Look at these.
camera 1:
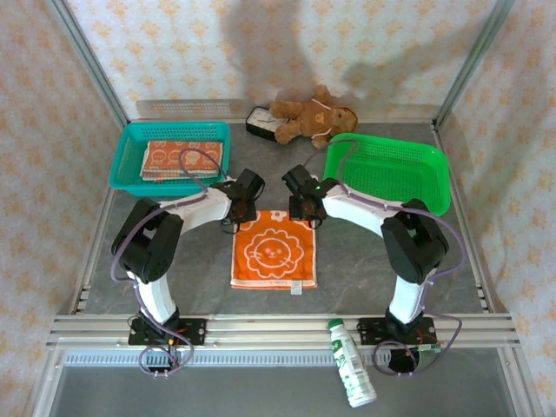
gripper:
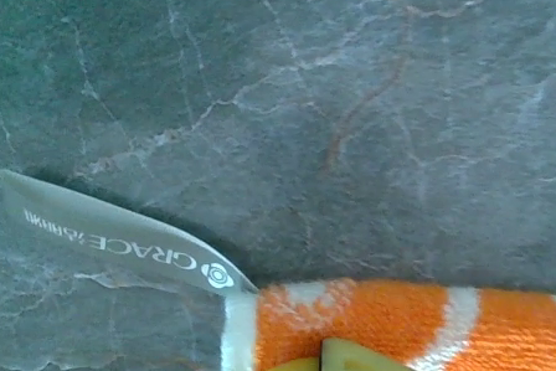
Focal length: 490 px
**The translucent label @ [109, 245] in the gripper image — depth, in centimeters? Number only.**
11.0

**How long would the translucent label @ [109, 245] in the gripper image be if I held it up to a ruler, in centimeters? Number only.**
6.1

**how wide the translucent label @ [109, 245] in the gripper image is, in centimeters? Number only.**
1.2

